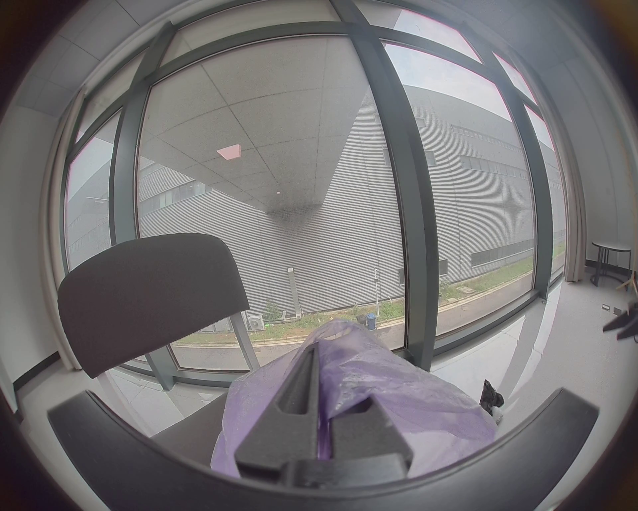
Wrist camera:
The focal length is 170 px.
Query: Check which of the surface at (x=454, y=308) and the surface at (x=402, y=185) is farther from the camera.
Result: The surface at (x=454, y=308) lies farther out.
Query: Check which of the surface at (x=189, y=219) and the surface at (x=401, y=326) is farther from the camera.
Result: The surface at (x=401, y=326) lies farther out.
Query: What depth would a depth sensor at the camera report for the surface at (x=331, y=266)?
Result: Maybe 768mm.
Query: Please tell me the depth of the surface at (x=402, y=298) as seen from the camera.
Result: I'd say 804mm.
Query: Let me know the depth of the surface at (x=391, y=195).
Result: Estimated at 737mm.
